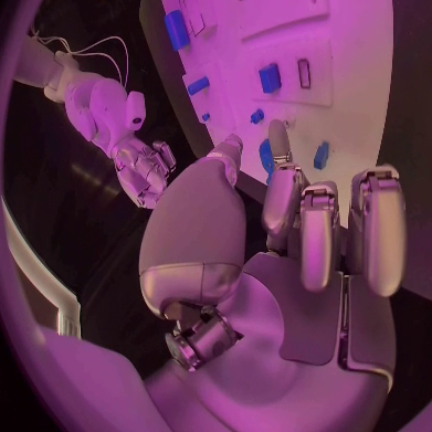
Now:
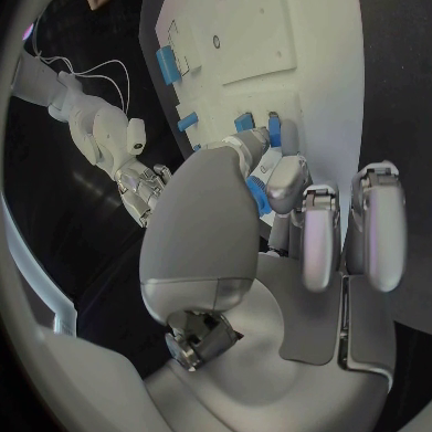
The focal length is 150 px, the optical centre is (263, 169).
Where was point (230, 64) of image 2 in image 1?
[255, 15]
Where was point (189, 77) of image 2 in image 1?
[201, 40]
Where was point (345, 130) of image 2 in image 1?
[376, 76]
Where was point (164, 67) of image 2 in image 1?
[173, 31]
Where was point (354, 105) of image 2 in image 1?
[384, 51]
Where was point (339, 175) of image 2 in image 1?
[368, 123]
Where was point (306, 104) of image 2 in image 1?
[338, 50]
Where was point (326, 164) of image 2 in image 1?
[355, 112]
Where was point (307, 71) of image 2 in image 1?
[340, 18]
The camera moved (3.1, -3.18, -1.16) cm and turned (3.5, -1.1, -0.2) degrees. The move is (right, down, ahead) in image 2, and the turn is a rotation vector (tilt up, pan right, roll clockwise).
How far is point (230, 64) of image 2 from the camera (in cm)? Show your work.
Match in image 1: (255, 15)
Lens distortion: too large to triangulate
Depth by eye ≈ 14.8 cm
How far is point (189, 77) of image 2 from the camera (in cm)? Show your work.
Match in image 1: (201, 40)
Lens distortion: too large to triangulate
Depth by eye ≈ 23.1 cm
